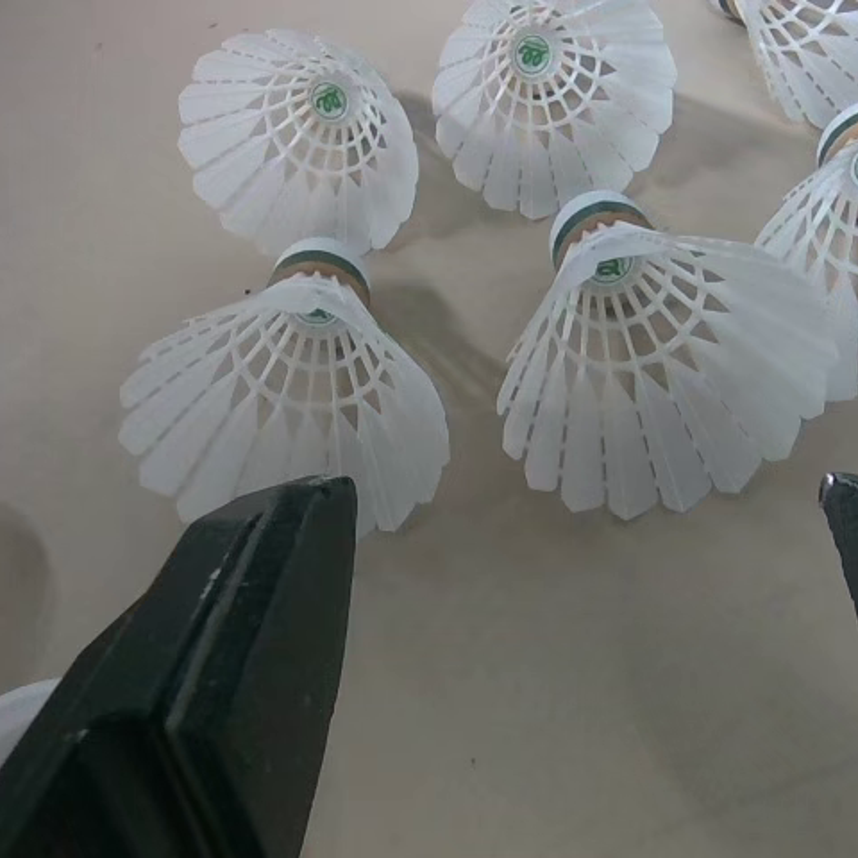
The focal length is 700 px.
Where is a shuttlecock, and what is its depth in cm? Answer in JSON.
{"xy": [553, 88], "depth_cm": 20.8}
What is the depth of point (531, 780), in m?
0.12
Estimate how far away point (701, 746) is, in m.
0.12
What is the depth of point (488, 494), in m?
0.16
